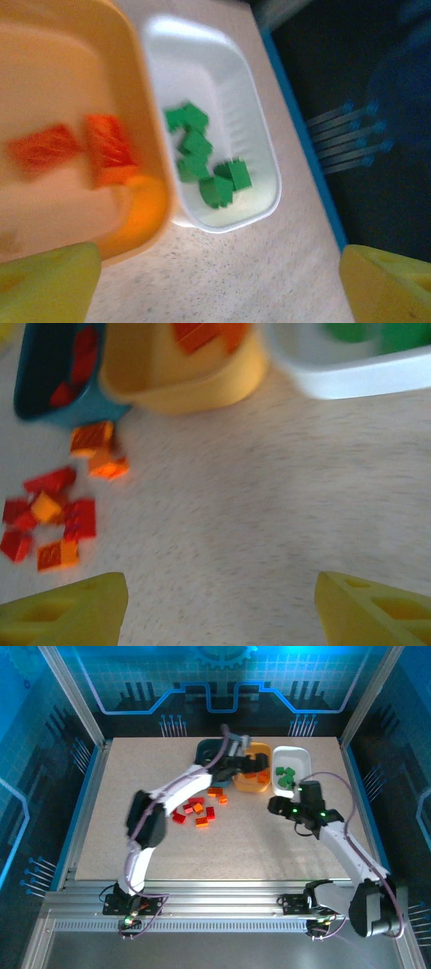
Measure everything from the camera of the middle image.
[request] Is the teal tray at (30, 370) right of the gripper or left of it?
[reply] Left
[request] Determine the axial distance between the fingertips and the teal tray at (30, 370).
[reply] 30.8 cm
